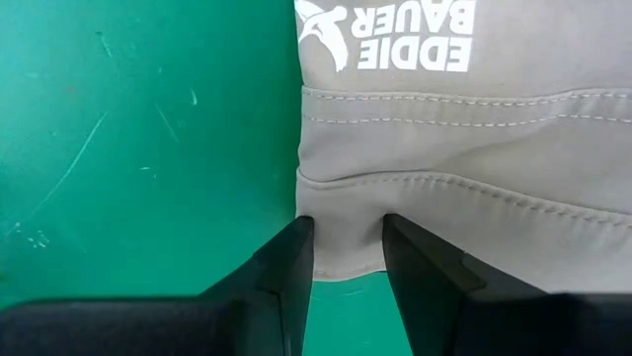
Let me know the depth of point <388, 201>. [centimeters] 10.8 centimeters
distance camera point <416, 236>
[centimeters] 8.4 centimeters
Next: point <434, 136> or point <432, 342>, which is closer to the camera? point <432, 342>
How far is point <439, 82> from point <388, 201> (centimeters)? 4.1 centimeters
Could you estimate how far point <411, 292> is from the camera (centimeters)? 8.2 centimeters
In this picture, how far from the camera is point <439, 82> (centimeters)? 9.7 centimeters
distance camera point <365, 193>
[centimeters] 10.7 centimeters
